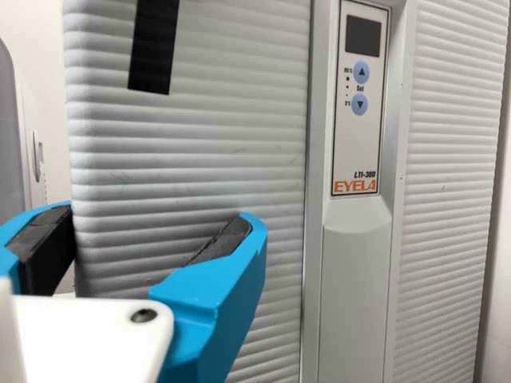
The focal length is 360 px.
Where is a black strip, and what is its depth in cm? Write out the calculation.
Position in the image: (156, 15)
Opposite edges: (132, 42), (174, 47)
Size in the image = √((174 − 132)² + (47 − 42)²) = 42 px
Physical size ≈ 1.4 cm
Depth = focal length × physical size / size in the image = 360 × 1.4 / 42 = 12.0 cm
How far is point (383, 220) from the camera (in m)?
0.18
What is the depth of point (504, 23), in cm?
20.3
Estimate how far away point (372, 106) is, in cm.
17.1
